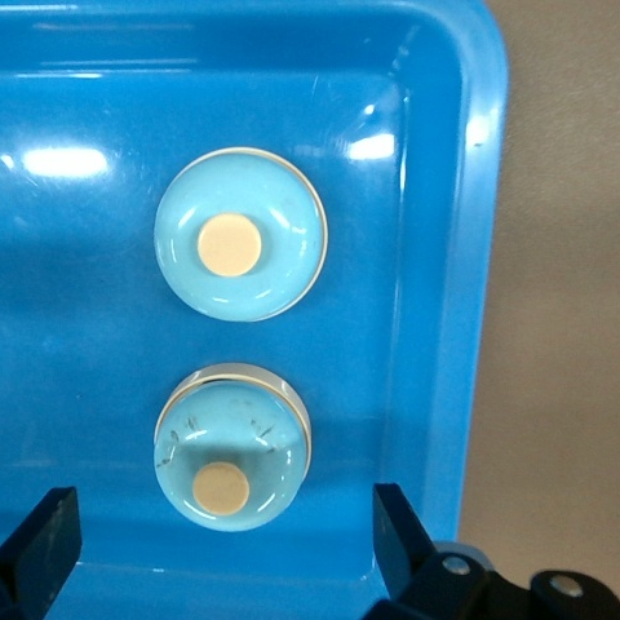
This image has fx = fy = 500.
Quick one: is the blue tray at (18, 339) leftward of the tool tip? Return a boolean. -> True
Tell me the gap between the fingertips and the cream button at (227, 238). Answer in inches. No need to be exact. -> Around 3 inches, I'd say.
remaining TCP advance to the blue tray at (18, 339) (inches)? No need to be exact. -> Approximately 2 inches.
